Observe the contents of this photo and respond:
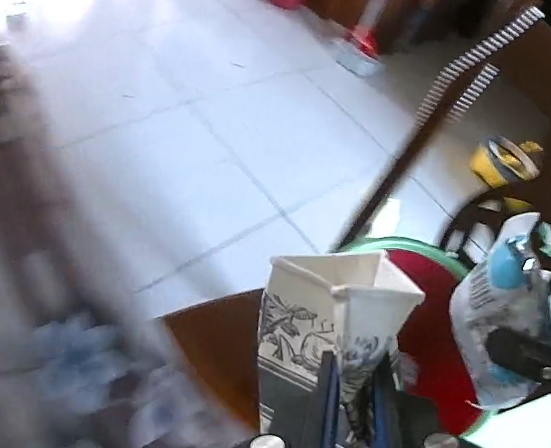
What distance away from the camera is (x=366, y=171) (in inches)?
61.24

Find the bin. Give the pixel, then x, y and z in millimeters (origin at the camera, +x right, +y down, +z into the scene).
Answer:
(431,342), at (204, 157, 518)

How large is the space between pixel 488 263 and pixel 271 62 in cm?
181.8

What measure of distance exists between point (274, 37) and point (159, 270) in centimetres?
138.8

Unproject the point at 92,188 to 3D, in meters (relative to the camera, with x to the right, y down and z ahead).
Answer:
(-0.567, -0.115, 1.211)

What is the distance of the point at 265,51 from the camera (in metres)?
1.878

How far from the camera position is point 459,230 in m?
0.505

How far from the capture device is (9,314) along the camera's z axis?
0.244m

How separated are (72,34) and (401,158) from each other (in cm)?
178.4

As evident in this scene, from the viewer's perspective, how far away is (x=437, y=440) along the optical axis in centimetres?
7.3

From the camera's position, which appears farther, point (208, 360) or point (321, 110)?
point (321, 110)

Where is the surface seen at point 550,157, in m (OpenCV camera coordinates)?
(0.300, -0.081, 0.394)

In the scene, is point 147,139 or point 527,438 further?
point 147,139

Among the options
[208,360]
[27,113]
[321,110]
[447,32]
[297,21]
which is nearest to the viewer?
[27,113]

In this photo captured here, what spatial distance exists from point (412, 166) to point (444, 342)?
0.235 meters

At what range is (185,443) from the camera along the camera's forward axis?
22.8cm

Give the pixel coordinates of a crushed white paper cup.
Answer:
(331, 321)

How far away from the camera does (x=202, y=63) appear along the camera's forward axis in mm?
1708

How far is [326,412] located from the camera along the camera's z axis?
3.52 inches
